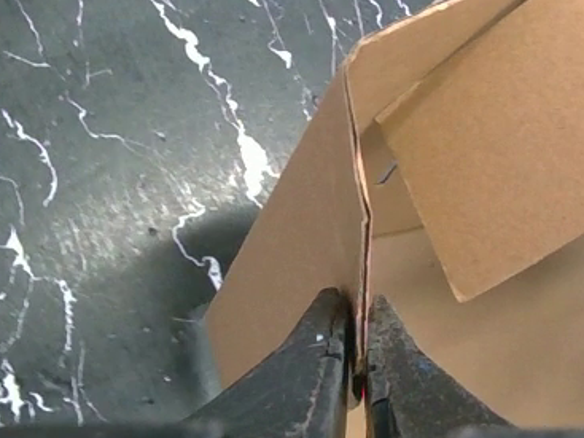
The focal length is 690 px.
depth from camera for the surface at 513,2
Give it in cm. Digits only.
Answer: 15.5
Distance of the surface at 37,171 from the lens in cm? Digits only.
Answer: 28.2
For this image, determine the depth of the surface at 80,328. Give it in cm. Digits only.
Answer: 27.9
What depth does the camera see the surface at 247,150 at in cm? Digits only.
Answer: 30.9
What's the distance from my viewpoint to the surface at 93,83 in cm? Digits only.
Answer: 29.3
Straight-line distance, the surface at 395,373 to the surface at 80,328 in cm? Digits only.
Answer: 21.0
